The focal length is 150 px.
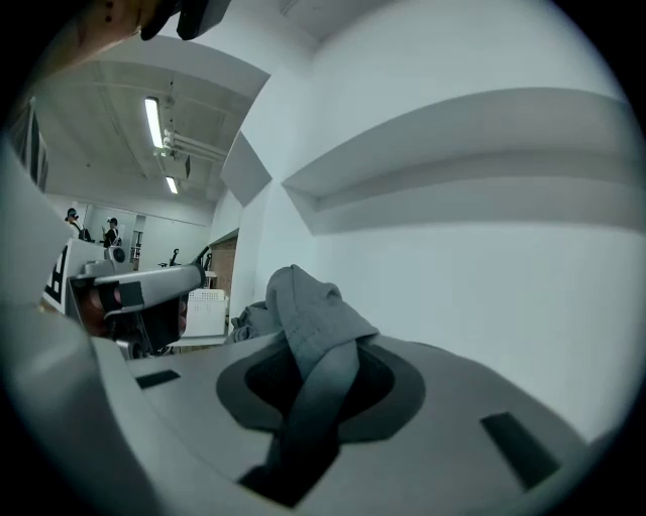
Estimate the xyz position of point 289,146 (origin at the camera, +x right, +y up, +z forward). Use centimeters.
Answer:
(-11.9, 39.6, 47.2)

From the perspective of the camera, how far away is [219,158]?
76.40 inches

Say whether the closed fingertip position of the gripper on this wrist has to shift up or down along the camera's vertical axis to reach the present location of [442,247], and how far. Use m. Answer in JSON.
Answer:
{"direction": "up", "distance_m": 0.071}

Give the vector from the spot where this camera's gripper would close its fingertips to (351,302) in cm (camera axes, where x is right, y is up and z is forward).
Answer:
(8.7, -7.3, 29.5)

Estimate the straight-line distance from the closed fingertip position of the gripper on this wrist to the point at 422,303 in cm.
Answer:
27.2

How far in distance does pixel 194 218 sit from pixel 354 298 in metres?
5.353

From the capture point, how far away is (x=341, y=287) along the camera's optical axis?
432 mm

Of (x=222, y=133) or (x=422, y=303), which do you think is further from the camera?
(x=222, y=133)

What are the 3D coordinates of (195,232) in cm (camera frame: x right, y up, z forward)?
(-373.9, 72.0, 370.4)

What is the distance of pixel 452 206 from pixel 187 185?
5.499 m

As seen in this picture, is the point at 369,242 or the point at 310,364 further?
the point at 369,242

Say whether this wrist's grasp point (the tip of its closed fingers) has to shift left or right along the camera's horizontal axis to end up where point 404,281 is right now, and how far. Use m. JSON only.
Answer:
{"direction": "right", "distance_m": 0.186}

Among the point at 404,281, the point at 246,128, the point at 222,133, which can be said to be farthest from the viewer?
the point at 222,133

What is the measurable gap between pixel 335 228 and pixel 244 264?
36.3 centimetres

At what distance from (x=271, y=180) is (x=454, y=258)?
542 millimetres

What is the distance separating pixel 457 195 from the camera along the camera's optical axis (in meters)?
0.235

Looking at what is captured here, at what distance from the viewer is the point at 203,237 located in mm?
3870

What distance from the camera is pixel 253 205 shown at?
1.876 feet

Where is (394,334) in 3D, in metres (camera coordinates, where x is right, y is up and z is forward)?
(0.162, -0.175, 0.305)

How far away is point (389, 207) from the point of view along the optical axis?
0.350 m

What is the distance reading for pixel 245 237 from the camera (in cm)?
58.7

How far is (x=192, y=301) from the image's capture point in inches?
23.45

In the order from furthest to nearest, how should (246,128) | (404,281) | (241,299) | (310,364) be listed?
(241,299) > (246,128) > (404,281) > (310,364)

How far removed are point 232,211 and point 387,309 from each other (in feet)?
5.122

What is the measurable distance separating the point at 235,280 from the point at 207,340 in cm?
39.4

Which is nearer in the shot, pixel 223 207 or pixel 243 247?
pixel 243 247

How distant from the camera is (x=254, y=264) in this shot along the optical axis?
451 millimetres
